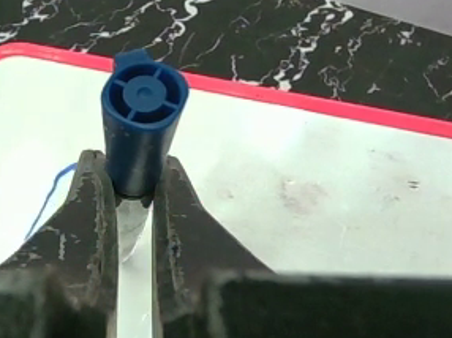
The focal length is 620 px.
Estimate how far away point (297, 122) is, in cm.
23.7
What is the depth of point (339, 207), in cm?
22.5
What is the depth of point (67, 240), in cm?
9.4
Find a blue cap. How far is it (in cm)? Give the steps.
Position in the image: (146, 93)
Edge pixels: (103, 113), (171, 137)
Apparent size = √((171 - 103)² + (137 - 113)²) = 72 px
Actual size ≈ 1.1 cm
Depth = focal length · actual size / apparent size = 620 · 1.1 / 72 = 9.5 cm
